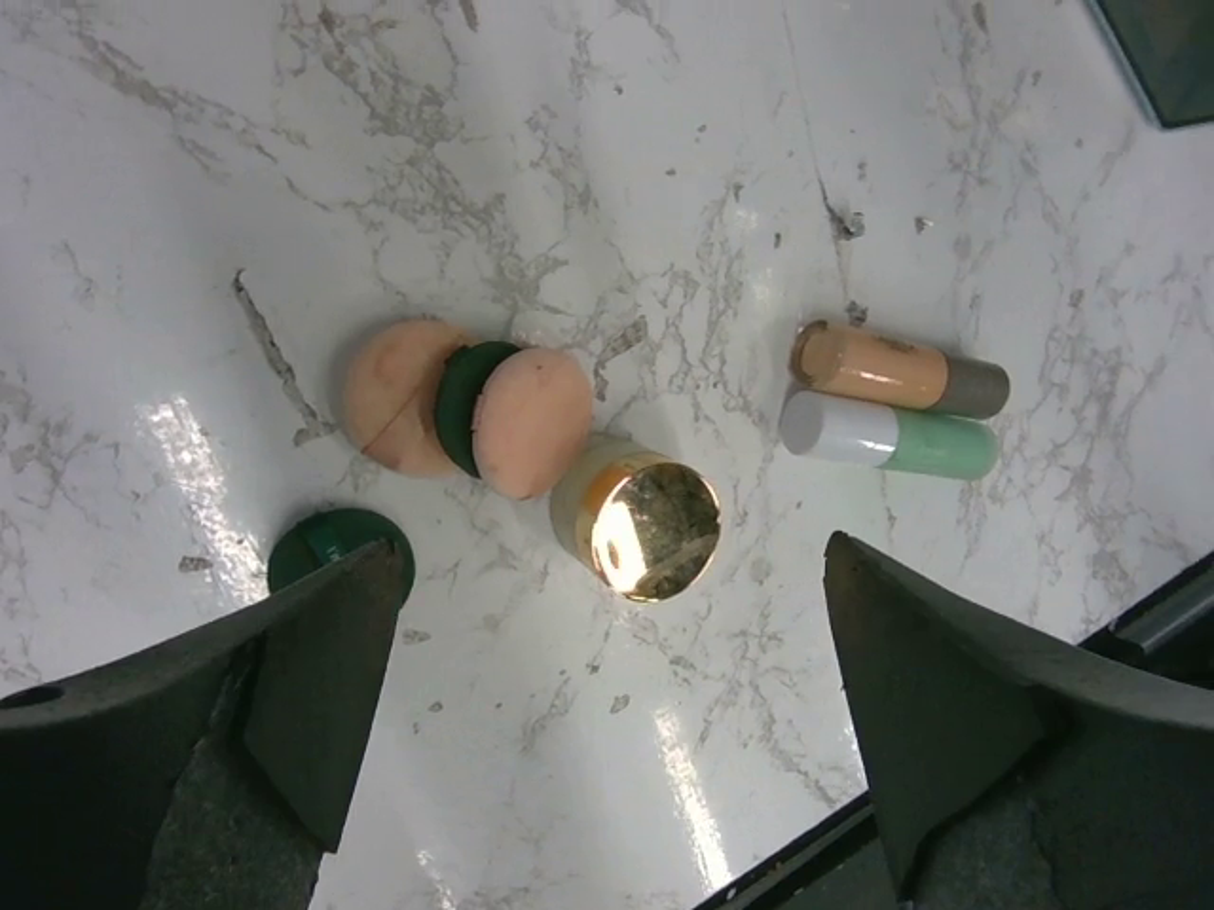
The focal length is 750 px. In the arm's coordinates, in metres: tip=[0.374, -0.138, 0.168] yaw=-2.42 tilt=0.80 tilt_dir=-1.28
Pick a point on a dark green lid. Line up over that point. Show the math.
Dark green lid: at (461, 404)
Going straight down, the gripper lands at: (473, 455)
Gap right in the image ≈ -0.003 m
Gap up in the image ≈ 0.018 m
Image right, in the arm's axes = (cos(yaw), sin(yaw)) = (cos(-2.42), sin(-2.42)) = (-0.751, -0.661)
Image up, in the arm's axes = (-sin(yaw), cos(yaw)) = (0.661, -0.751)
Move = gap right × image right + gap up × image up = -0.003 × (-0.751, -0.661) + 0.018 × (0.661, -0.751) = (0.014, -0.012) m
Target = tip + move = (0.374, -0.138) + (0.014, -0.012) = (0.388, -0.150) m
Length of the move = √(0.014² + (-0.012)²) = 0.018 m
Lined up before the move (within 0.02 m)? 0.018 < 0.02, so yes
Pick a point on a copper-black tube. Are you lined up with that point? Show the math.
Copper-black tube: at (892, 366)
Going straight down, the gripper lands at: (473, 455)
Gap right in the image ≈ 0.191 m
Gap up in the image ≈ 0.026 m
Image right, in the arm's axes = (cos(yaw), sin(yaw)) = (cos(-2.42), sin(-2.42)) = (-0.751, -0.661)
Image up, in the arm's axes = (-sin(yaw), cos(yaw)) = (0.661, -0.751)
Move = gap right × image right + gap up × image up = 0.191 × (-0.751, -0.661) + 0.026 × (0.661, -0.751) = (-0.126, -0.146) m
Target = tip + move = (0.374, -0.138) + (-0.126, -0.146) = (0.248, -0.284) m
Length of the move = √((-0.126)² + (-0.146)²) = 0.193 m
Lined up (within 0.02 m)? 0.193 ≥ 0.02, so no
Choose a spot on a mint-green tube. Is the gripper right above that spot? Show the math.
Mint-green tube: at (892, 436)
Going straight down, the gripper lands at: (473, 455)
Gap right in the image ≈ 0.195 m
Gap up in the image ≈ -0.006 m (measured parallel to the ground, though from here the point appears above the landing spot)
Image right, in the arm's axes = (cos(yaw), sin(yaw)) = (cos(-2.42), sin(-2.42)) = (-0.751, -0.661)
Image up, in the arm's axes = (-sin(yaw), cos(yaw)) = (0.661, -0.751)
Move = gap right × image right + gap up × image up = 0.195 × (-0.751, -0.661) + (-0.006) × (0.661, -0.751) = (-0.150, -0.124) m
Target = tip + move = (0.374, -0.138) + (-0.150, -0.124) = (0.224, -0.262) m
Length of the move = √((-0.150)² + (-0.124)²) = 0.195 m
Lined up (within 0.02 m)? 0.195 ≥ 0.02, so no
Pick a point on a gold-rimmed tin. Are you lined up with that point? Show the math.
Gold-rimmed tin: at (655, 531)
Going straight down, the gripper lands at: (473, 455)
Gap right in the image ≈ 0.065 m
Gap up in the image ≈ -0.032 m
Image right, in the arm's axes = (cos(yaw), sin(yaw)) = (cos(-2.42), sin(-2.42)) = (-0.751, -0.661)
Image up, in the arm's axes = (-sin(yaw), cos(yaw)) = (0.661, -0.751)
Move = gap right × image right + gap up × image up = 0.065 × (-0.751, -0.661) + (-0.032) × (0.661, -0.751) = (-0.070, -0.019) m
Target = tip + move = (0.374, -0.138) + (-0.070, -0.019) = (0.304, -0.157) m
Length of the move = √((-0.070)² + (-0.019)²) = 0.073 m
Lined up (within 0.02 m)? 0.073 ≥ 0.02, so no
